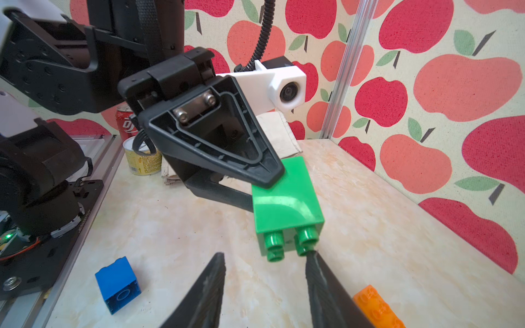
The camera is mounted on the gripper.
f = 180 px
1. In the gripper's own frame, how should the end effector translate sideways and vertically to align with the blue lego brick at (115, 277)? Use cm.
Move 17.9 cm to the left and 13.0 cm down.
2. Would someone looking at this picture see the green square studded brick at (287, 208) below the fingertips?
No.
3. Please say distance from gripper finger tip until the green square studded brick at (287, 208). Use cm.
I estimate 3.0 cm.
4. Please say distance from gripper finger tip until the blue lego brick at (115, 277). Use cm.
I estimate 23.3 cm.
